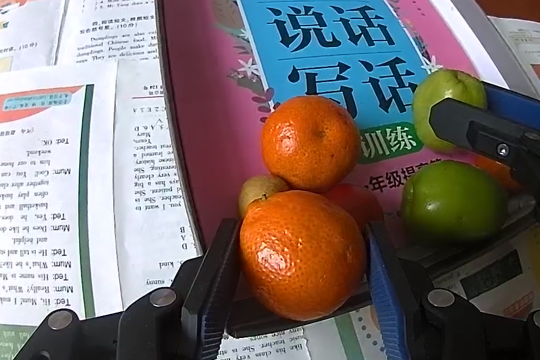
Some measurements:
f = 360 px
* **the orange at (x=302, y=246)_width:** 3.8 cm
* **lens-to-orange at (x=302, y=246) distance:** 9.7 cm
